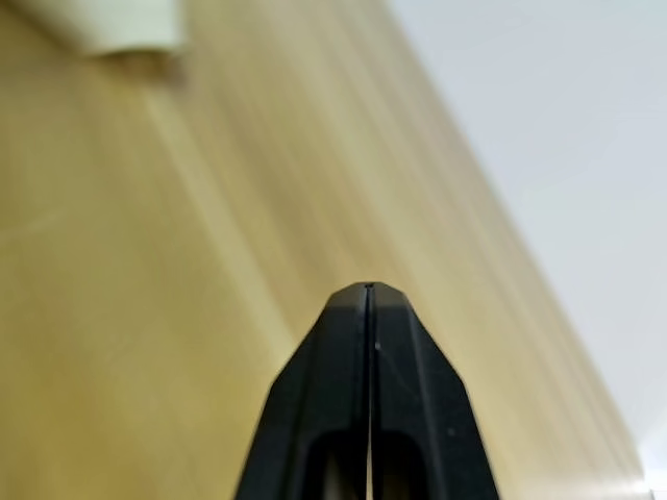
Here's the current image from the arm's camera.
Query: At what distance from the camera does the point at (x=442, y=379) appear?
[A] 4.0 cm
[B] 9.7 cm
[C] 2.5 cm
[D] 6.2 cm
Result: D
